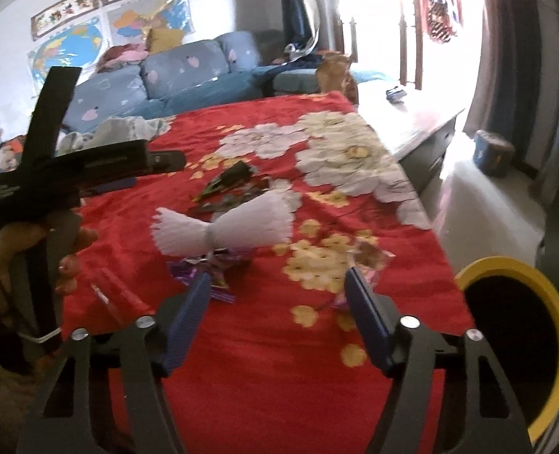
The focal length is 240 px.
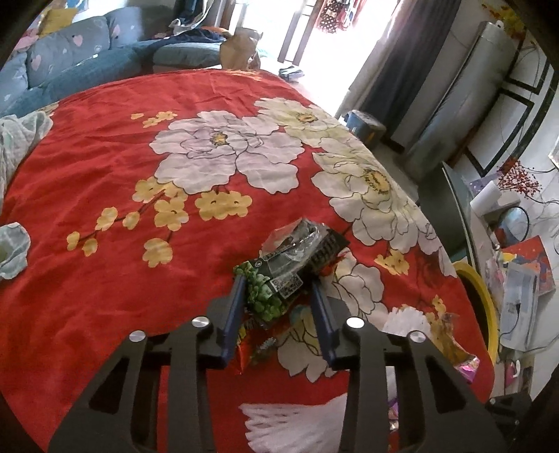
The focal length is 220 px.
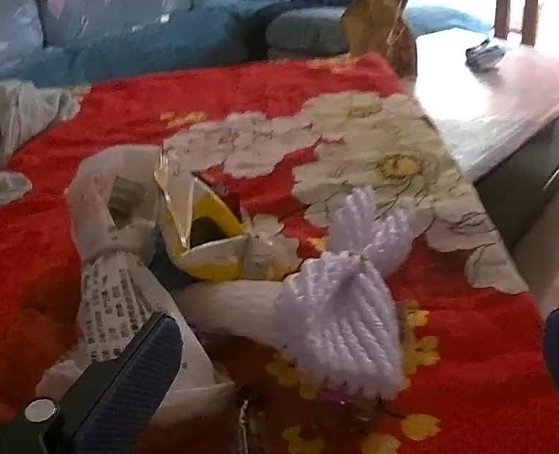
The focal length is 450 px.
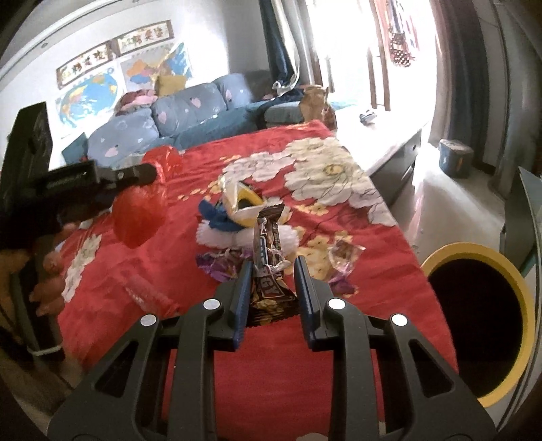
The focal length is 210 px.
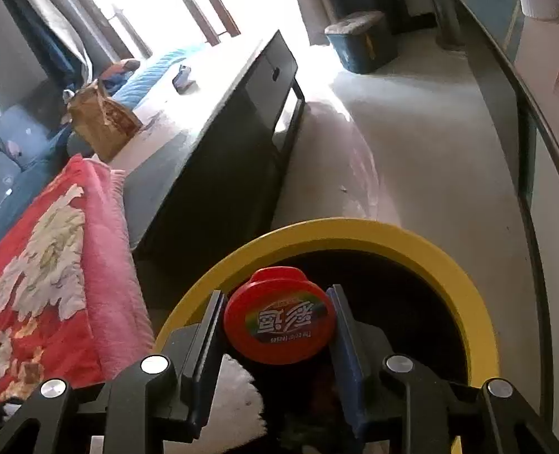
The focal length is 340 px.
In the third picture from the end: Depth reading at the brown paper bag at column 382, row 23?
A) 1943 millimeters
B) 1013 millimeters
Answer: B
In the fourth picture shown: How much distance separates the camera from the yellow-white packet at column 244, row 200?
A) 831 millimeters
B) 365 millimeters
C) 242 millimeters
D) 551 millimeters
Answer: C
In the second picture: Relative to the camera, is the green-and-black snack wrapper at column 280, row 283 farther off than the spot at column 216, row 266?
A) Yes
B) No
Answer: B
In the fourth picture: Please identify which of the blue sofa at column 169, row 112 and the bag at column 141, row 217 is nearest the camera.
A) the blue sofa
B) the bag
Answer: B
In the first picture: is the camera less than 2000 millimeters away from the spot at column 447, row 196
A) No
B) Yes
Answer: B
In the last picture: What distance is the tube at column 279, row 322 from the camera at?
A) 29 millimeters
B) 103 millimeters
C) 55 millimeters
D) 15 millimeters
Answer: B
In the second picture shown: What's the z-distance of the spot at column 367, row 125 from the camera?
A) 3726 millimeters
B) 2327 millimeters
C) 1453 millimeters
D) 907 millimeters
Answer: C
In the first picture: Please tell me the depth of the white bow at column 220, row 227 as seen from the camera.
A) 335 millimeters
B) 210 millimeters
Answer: B
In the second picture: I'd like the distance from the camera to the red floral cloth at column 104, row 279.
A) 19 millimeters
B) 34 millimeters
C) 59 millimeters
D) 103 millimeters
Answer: D
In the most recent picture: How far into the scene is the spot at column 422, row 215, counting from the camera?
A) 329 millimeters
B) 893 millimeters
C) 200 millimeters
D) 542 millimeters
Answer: B
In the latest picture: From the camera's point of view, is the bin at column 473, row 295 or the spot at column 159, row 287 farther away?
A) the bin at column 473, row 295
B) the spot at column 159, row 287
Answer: B
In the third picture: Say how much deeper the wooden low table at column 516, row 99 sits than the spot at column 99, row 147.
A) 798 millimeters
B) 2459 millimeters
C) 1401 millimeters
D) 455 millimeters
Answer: D
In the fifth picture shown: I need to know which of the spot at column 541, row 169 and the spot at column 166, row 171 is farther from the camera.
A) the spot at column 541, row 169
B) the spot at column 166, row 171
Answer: B
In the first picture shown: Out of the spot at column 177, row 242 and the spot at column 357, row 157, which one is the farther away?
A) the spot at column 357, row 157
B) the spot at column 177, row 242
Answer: A
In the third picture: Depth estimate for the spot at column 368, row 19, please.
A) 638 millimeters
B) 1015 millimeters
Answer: B
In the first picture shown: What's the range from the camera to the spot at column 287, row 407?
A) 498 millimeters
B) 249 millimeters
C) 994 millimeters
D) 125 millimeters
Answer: D
